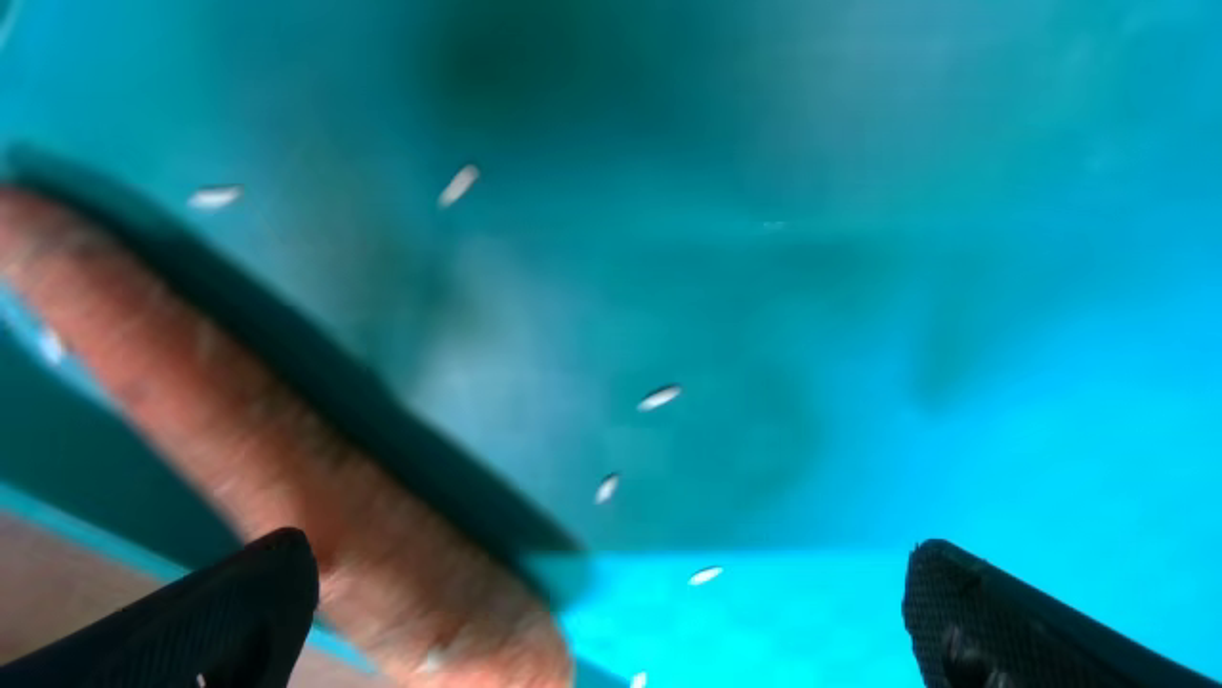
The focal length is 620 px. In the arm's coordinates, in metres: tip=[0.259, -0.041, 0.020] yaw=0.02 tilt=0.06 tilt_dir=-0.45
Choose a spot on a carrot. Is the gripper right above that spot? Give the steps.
Carrot: pixel (447, 622)
Going straight down, the gripper lands at: (600, 454)
Gap right in the image ≈ -0.027 m
Gap up in the image ≈ -0.019 m
Image right, in the arm's axes = (cos(yaw), sin(yaw)) = (cos(0.02), sin(0.02)) = (1.000, 0.020)
Image up, in the arm's axes = (-sin(yaw), cos(yaw)) = (-0.020, 1.000)
Move = gap right × image right + gap up × image up = -0.027 × (1.000, 0.020) + (-0.019) × (-0.020, 1.000) = (-0.027, -0.020) m
Target = tip + move = (0.259, -0.041) + (-0.027, -0.020) = (0.232, -0.061) m
Length of the move = √((-0.027)² + (-0.020)²) = 0.034 m
Lined up (within 0.02 m)? 0.034 ≥ 0.02, so no
